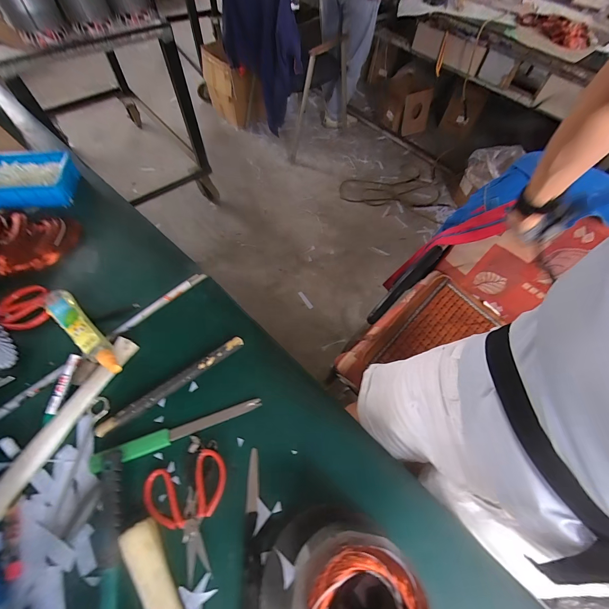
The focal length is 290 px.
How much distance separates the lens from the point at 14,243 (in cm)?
65.3

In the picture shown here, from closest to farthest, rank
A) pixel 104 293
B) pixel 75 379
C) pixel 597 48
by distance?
pixel 75 379
pixel 104 293
pixel 597 48

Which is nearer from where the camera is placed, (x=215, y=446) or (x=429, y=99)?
(x=215, y=446)

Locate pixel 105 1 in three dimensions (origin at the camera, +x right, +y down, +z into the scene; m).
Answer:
(-0.636, -0.968, 0.941)

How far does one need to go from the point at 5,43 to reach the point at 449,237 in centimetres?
151.4

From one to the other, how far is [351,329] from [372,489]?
979mm

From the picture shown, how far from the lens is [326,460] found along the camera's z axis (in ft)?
1.576

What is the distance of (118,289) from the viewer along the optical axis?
2.086ft

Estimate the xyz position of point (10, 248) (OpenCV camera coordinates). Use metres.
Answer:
(-0.656, -0.124, 0.656)

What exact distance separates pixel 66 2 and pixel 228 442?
139.2cm

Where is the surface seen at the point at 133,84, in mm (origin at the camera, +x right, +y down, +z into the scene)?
(-979, -1257, 1681)

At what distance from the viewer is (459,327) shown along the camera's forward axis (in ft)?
2.749

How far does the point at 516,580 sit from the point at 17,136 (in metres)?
1.531

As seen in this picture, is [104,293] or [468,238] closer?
[104,293]

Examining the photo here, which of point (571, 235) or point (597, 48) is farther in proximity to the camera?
point (597, 48)

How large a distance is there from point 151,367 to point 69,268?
288mm

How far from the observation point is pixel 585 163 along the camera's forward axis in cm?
39.1

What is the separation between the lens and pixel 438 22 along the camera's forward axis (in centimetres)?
158.1

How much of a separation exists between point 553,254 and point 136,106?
2253mm

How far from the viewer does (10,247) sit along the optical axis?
65.4 centimetres

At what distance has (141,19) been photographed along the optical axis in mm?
1034

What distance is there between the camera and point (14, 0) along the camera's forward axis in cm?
85.4

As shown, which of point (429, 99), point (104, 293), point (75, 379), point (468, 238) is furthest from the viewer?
point (429, 99)
